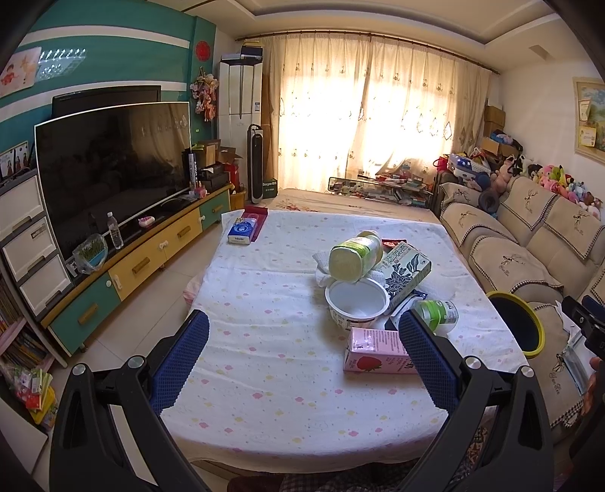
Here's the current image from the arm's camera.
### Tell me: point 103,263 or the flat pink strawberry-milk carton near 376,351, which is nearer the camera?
flat pink strawberry-milk carton near 376,351

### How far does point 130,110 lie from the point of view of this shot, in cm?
114.7

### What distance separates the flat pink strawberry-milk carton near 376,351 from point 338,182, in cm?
280.9

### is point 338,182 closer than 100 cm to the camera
No.

